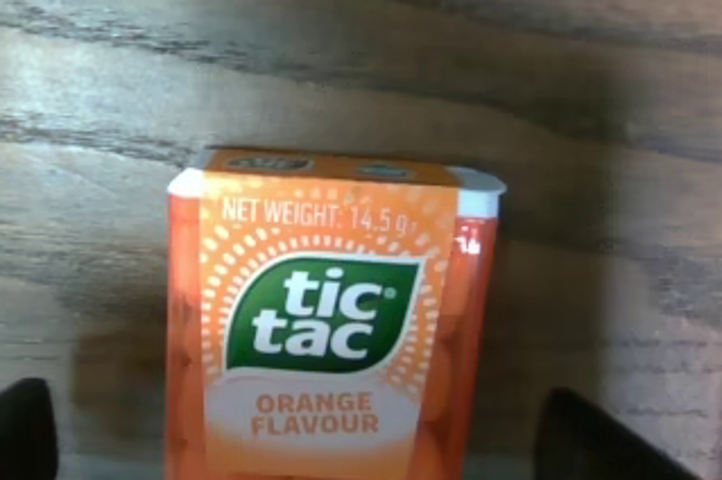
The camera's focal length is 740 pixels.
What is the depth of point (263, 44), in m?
0.094
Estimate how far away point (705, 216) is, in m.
0.096
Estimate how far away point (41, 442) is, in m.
0.094
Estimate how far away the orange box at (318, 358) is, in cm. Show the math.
Actual span ≈ 3.7 cm
Endpoints: (167, 356), (475, 362)
Span in pixels = √((475 − 167)² + (362 − 356)²) = 308 px
Distance from the camera = focal length × actual span ÷ span in pixels = 740 × 3.7 ÷ 308 = 8.9 cm
